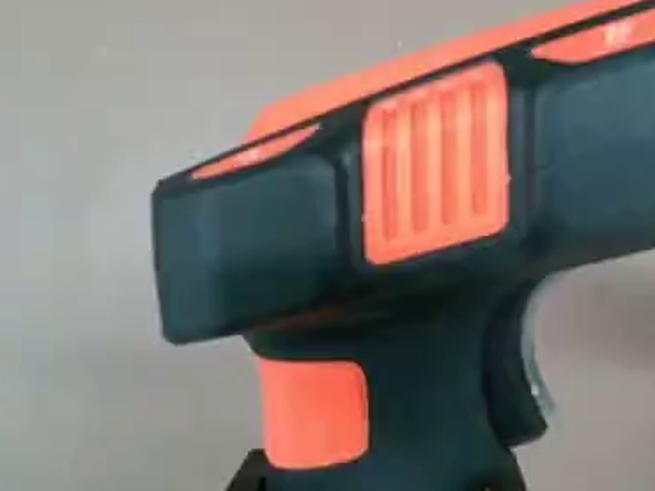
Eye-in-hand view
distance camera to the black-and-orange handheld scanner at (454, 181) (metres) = 0.095
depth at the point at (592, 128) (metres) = 0.087
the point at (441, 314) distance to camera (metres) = 0.113
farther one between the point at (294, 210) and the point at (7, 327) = point at (7, 327)
